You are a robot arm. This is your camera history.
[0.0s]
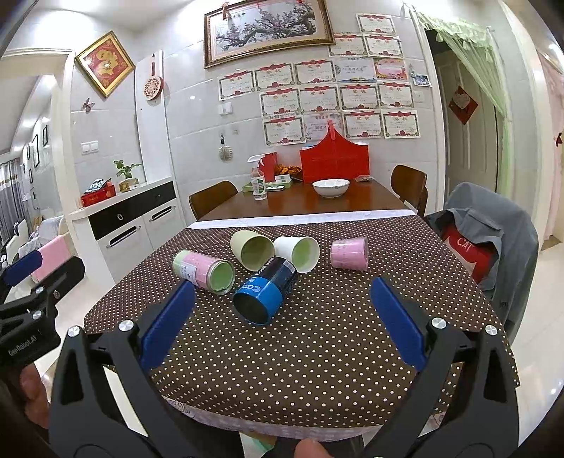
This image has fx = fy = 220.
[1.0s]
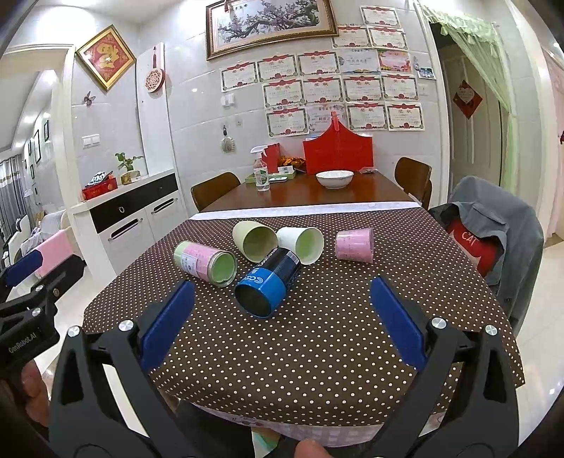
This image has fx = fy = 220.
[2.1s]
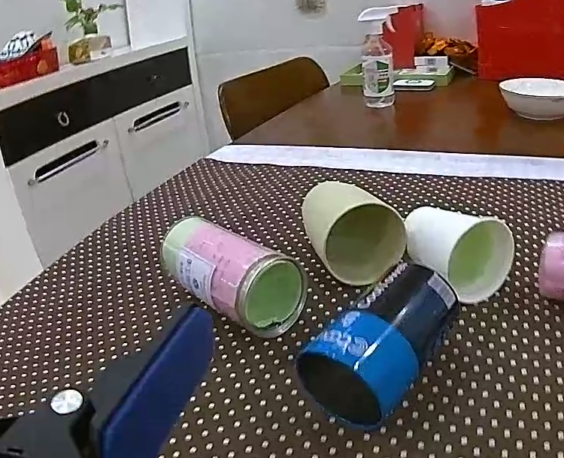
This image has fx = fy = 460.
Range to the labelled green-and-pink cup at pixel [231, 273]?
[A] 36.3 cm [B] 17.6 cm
[A] 36.3 cm
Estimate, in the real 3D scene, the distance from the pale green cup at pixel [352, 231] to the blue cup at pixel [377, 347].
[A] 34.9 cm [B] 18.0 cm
[B] 18.0 cm
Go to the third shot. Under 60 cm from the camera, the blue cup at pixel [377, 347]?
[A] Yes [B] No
[A] Yes
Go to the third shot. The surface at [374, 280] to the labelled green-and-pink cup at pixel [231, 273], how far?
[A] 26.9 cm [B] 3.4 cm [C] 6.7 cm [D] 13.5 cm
[D] 13.5 cm
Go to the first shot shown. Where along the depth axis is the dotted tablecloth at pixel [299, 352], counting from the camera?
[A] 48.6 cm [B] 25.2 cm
[B] 25.2 cm
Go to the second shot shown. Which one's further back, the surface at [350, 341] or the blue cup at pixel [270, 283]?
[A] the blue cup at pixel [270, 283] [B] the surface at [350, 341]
[A] the blue cup at pixel [270, 283]
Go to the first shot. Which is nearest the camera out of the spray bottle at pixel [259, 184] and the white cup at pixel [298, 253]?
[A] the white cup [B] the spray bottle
[A] the white cup
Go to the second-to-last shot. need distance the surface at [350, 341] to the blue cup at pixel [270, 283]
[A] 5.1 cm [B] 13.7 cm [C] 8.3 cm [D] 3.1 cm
[B] 13.7 cm
